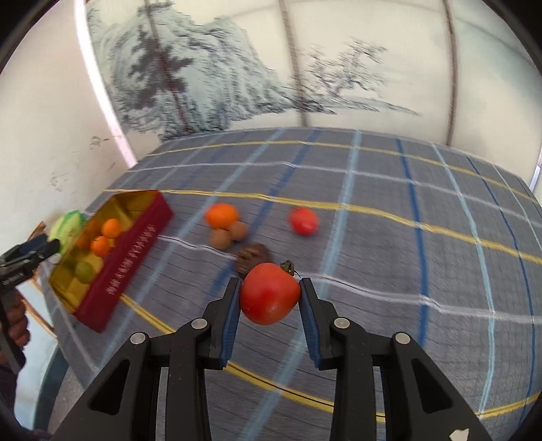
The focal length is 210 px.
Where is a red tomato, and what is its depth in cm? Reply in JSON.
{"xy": [271, 293], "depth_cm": 10.2}
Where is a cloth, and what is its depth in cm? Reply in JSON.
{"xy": [406, 258], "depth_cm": 19.0}
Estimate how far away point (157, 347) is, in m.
0.064
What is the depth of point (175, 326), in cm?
18.3
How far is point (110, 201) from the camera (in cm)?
34.3
